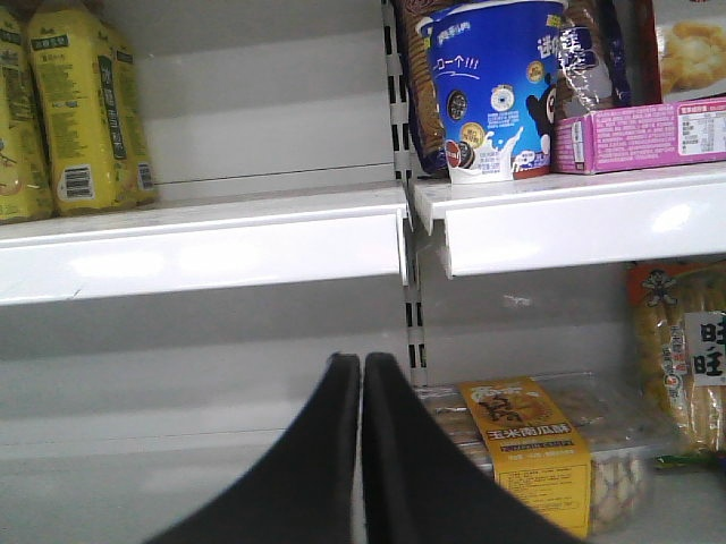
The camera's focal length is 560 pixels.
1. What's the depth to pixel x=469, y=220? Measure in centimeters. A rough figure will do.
24
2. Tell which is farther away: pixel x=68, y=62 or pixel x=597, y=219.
pixel x=68, y=62
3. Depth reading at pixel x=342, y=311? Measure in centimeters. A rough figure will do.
65
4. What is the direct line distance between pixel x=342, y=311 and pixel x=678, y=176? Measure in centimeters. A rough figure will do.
44
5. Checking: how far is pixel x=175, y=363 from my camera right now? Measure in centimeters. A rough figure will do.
67
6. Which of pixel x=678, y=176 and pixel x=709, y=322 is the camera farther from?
pixel x=709, y=322
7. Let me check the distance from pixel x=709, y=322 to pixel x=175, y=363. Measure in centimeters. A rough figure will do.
58
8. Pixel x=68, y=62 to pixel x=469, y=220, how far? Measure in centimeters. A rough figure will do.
41
